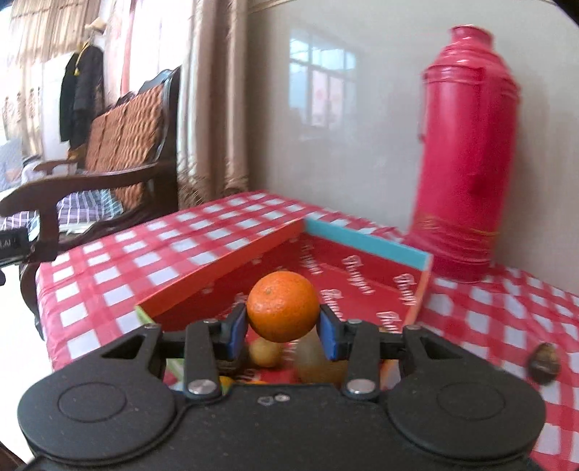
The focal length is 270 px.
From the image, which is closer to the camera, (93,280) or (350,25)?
(93,280)

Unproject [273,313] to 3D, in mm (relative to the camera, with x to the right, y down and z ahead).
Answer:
(-4, 28, 112)

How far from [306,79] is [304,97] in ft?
0.142

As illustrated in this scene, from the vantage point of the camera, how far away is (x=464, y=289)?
290 millimetres

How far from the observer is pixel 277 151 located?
63.9cm

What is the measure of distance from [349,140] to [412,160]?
13.9 cm

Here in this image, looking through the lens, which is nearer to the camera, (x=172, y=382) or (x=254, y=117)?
(x=172, y=382)

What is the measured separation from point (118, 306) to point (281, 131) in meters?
0.527

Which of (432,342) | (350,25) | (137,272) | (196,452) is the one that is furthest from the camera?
(350,25)

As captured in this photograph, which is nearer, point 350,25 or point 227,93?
point 350,25

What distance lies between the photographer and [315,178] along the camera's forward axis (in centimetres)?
58.9

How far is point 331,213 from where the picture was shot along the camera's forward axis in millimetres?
521

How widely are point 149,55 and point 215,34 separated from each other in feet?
3.415

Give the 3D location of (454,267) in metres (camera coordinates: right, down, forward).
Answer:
(0.226, 0.027, 0.303)

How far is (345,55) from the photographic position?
0.443 meters

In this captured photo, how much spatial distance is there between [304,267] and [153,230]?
268 mm

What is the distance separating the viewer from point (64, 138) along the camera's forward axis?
4.876 feet

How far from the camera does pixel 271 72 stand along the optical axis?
571 millimetres

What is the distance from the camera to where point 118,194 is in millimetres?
921

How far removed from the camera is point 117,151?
39.35 inches

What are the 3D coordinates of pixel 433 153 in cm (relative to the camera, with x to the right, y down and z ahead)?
(19.5, -12.0, 29.4)

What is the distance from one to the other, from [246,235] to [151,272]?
0.161 m

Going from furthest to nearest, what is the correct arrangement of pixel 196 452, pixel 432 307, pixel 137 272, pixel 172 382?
pixel 137 272, pixel 432 307, pixel 172 382, pixel 196 452
